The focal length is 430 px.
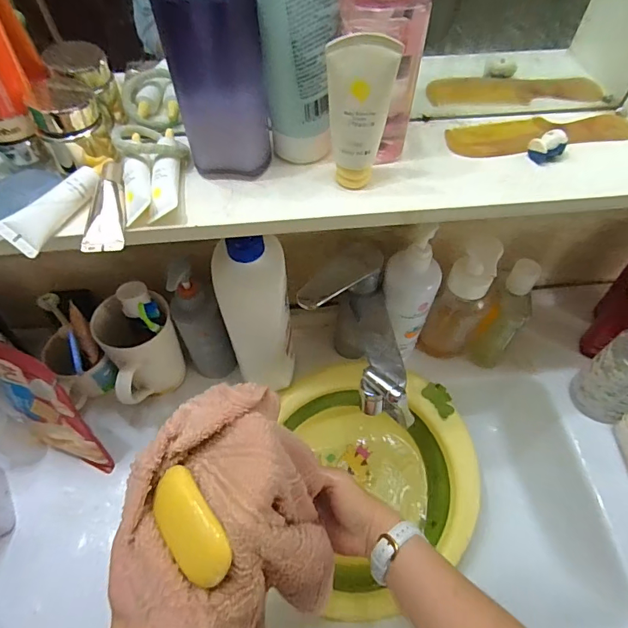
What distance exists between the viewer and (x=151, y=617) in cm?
25.9

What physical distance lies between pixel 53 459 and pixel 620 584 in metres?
0.655

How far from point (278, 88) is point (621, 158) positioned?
10.91 inches

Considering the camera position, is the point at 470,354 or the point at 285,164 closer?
the point at 285,164

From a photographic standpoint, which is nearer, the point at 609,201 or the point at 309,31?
the point at 309,31

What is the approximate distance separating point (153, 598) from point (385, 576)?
8.45 inches

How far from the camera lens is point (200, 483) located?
288mm

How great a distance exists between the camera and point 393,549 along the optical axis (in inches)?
15.19

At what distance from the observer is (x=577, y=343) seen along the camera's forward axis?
61.1 centimetres

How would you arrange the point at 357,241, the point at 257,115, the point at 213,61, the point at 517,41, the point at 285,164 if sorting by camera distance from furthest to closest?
1. the point at 517,41
2. the point at 357,241
3. the point at 285,164
4. the point at 257,115
5. the point at 213,61

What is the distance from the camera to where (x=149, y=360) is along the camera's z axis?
50.2 cm

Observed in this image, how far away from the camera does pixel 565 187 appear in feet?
1.084

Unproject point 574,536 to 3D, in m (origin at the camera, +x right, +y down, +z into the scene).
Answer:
(0.316, 0.270, 0.526)

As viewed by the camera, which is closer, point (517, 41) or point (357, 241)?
point (357, 241)

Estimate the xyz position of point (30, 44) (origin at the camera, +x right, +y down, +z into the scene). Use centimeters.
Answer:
(-20.5, -19.4, 31.3)

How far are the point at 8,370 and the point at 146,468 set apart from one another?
10.20 inches

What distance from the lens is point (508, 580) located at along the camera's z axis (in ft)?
1.957

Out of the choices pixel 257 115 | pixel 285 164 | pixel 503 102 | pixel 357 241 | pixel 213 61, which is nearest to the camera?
pixel 213 61

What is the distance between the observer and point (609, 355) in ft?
1.607

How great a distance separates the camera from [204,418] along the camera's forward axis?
0.285 meters

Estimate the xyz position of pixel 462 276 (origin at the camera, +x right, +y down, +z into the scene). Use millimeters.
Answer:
(165, -42, 485)

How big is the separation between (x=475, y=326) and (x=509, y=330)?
1.52 inches

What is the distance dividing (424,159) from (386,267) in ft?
0.515
